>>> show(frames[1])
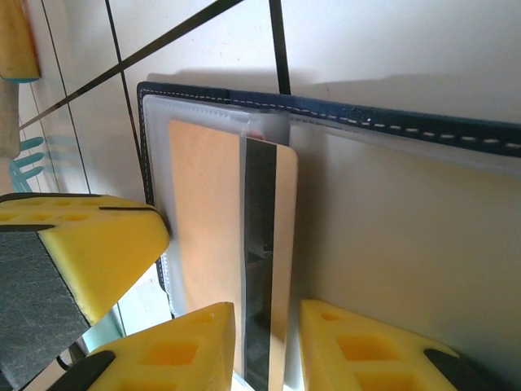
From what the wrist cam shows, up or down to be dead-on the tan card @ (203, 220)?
up
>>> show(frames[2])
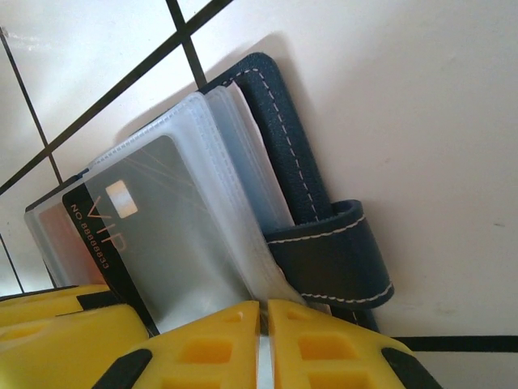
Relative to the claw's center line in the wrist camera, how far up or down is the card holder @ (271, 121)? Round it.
up 0.05 meters
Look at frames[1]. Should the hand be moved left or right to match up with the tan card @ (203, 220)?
left
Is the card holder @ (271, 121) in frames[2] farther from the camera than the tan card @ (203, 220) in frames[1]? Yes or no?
no
